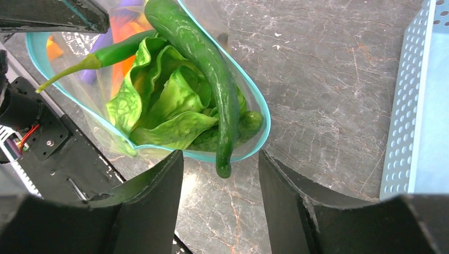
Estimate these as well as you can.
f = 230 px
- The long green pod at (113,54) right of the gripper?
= no
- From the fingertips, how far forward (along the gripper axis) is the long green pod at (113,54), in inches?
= 2.8
